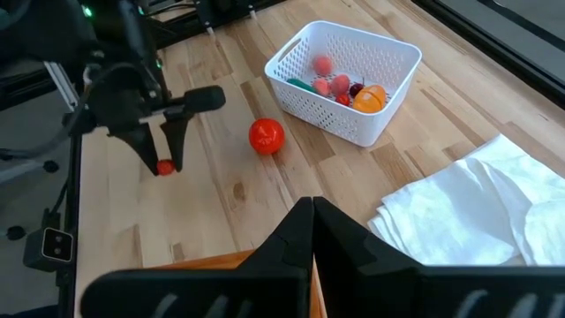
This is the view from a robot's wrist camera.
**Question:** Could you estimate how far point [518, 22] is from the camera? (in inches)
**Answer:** 71.8 in.

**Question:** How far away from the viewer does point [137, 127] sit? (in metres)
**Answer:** 0.323 m.

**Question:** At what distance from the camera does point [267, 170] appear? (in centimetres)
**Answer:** 43.6 cm.

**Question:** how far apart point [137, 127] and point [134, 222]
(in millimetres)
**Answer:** 173 mm.

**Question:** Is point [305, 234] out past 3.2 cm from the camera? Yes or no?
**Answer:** Yes.

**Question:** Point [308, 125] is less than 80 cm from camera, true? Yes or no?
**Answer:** Yes.

